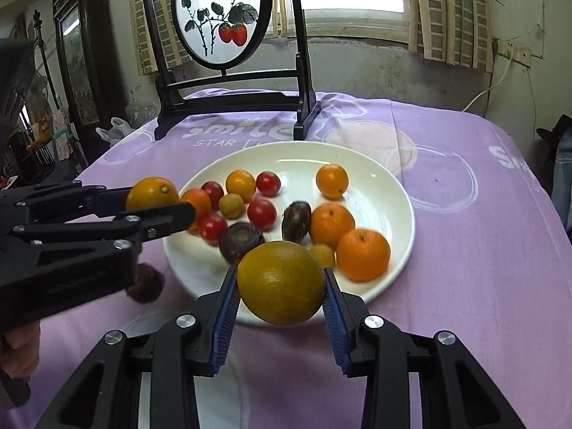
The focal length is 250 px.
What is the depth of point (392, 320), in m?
0.17
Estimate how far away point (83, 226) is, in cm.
8.4
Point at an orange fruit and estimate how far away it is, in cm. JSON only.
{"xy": [364, 250], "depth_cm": 18.3}
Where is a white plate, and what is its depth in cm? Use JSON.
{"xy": [377, 201], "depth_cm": 26.6}
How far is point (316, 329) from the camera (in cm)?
18.1
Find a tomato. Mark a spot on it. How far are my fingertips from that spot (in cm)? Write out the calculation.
Where the fingertips would meet: pixel (282, 280), depth ≈ 12.9 cm
Tomato: pixel (269, 184), depth ≈ 28.7 cm
Forward = object depth − fingertip depth = 28.7 − 12.9 = 15.8 cm
Right of the fingertips ≈ -1.4 cm
Down from the fingertips ≈ -6.7 cm
Straight-line distance = √(forward² + right² + down²) = √(15.8² + (-1.4)² + (-6.7)²) = 17.2 cm
